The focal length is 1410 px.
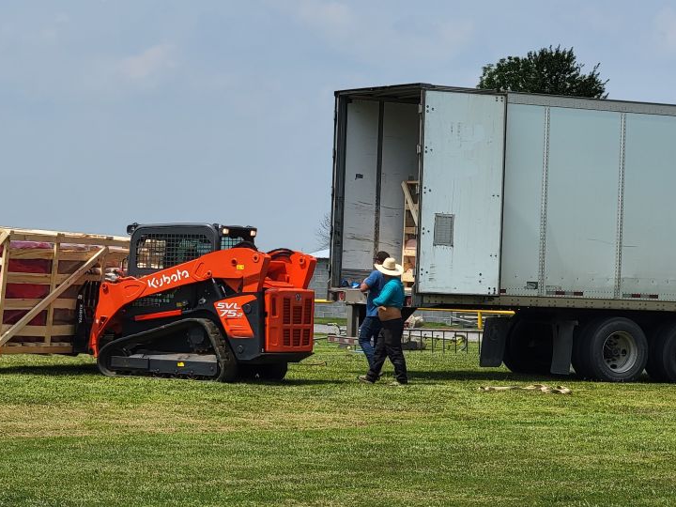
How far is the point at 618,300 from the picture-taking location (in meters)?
19.6

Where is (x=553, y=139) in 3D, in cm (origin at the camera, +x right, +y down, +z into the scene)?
(290, -154, 1917)

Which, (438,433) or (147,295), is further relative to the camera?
(147,295)

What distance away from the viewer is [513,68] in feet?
197

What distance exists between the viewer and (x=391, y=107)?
1978 cm

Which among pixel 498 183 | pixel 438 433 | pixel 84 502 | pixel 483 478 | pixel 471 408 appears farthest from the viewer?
pixel 498 183

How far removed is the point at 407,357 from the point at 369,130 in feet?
21.4

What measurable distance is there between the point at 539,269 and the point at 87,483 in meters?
11.1

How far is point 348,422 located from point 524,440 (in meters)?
2.00

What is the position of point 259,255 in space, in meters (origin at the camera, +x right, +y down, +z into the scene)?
(-0.93, 0.03, 16.66)

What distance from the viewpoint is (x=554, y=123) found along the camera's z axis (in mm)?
19215

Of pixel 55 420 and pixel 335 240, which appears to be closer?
pixel 55 420

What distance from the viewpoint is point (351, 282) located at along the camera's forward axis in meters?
19.9

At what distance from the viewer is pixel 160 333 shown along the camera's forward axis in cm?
1756

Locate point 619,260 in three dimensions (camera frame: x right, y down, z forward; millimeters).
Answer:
(3848, 96, 19534)

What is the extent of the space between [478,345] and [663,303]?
1140cm

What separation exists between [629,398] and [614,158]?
12.7 ft

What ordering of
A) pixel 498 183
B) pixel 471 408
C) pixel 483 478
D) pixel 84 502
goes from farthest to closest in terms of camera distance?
1. pixel 498 183
2. pixel 471 408
3. pixel 483 478
4. pixel 84 502

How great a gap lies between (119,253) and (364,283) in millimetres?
3490

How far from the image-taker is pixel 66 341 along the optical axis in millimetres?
18480

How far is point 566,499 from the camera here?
9.03 meters

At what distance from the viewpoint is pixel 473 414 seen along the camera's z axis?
14518 millimetres

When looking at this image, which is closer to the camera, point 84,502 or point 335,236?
point 84,502
